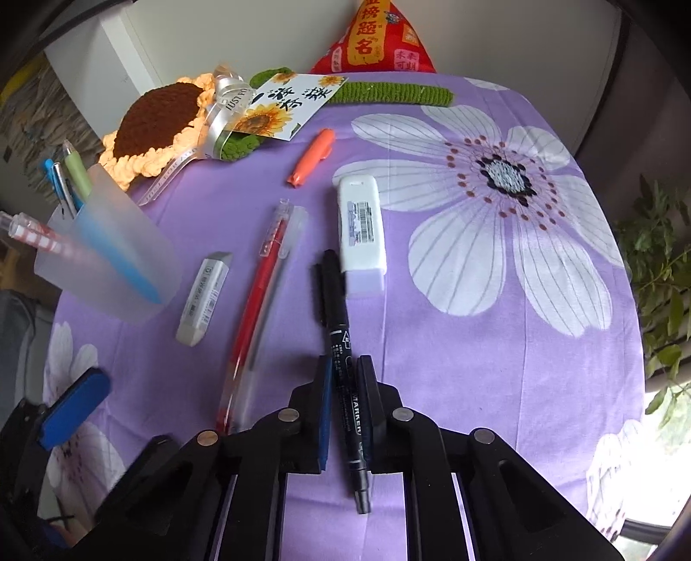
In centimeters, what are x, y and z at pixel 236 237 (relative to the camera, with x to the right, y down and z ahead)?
(-7.3, -3.9, 17.0)

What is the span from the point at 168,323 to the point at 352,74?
34.1 cm

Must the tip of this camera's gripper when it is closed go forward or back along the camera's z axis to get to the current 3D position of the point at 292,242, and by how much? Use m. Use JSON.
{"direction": "forward", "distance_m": 0.032}

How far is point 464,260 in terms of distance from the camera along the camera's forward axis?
14.4 centimetres

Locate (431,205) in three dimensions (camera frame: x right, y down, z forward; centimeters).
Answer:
(5.8, -5.9, 16.2)

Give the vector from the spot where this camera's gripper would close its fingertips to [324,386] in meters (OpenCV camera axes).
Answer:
(-0.008, -0.001, -0.031)

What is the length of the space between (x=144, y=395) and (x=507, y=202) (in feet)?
0.942

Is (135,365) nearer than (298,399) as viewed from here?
No

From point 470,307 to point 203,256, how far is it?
0.175 meters

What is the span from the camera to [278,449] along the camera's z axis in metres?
0.064

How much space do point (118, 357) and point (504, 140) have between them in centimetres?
37.6

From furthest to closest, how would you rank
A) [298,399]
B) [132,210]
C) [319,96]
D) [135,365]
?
[319,96] → [135,365] → [132,210] → [298,399]

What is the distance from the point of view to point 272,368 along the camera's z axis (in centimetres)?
13.3

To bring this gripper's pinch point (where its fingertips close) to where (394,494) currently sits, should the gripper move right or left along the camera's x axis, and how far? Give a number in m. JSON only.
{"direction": "right", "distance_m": 0.024}

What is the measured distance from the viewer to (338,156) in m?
0.190

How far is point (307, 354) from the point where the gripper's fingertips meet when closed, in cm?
2.1

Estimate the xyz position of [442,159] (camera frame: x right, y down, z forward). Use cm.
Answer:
(7.7, -10.5, 17.8)

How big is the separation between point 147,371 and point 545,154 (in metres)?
0.377

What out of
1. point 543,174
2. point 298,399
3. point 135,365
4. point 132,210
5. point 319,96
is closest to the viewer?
point 298,399

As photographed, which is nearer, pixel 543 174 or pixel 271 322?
pixel 271 322

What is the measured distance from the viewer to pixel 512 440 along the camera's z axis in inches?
3.97

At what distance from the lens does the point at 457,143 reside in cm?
18.4

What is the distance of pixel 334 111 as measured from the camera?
0.217 meters

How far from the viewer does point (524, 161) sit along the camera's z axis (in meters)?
0.171

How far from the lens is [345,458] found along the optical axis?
4.37 inches

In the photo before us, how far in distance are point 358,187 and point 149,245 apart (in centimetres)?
13.5

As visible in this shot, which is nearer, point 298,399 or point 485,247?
point 298,399
